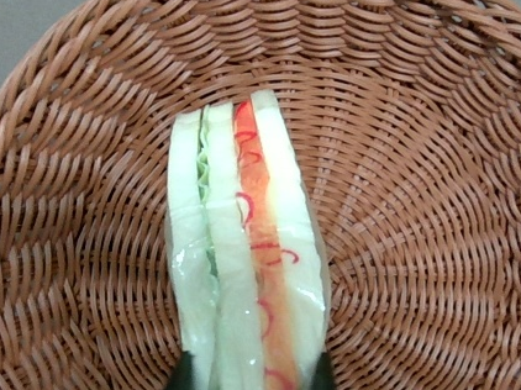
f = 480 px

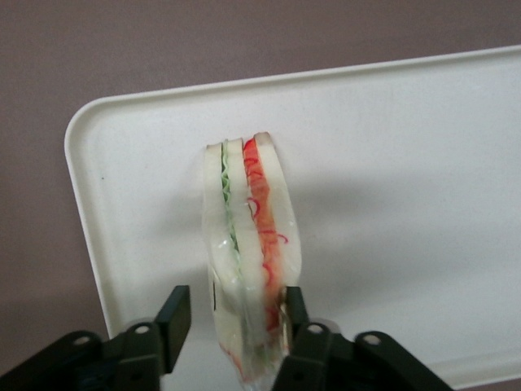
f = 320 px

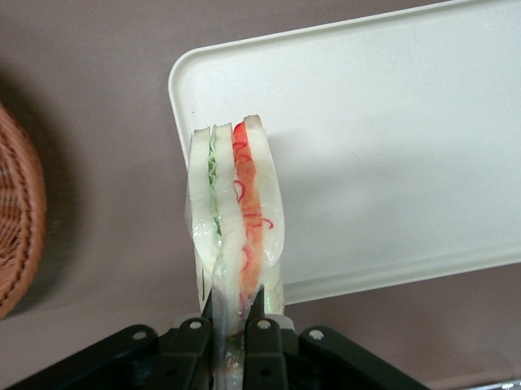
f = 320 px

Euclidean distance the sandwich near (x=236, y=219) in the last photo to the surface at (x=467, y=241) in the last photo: 31.3 cm.
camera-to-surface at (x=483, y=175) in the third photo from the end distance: 23.4 cm.
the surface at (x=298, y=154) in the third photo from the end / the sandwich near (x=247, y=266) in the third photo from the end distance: 9.7 cm.
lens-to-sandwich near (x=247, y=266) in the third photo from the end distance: 15.2 cm.
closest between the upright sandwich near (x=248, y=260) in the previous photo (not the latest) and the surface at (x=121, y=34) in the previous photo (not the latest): The upright sandwich near (x=248, y=260) in the previous photo (not the latest).
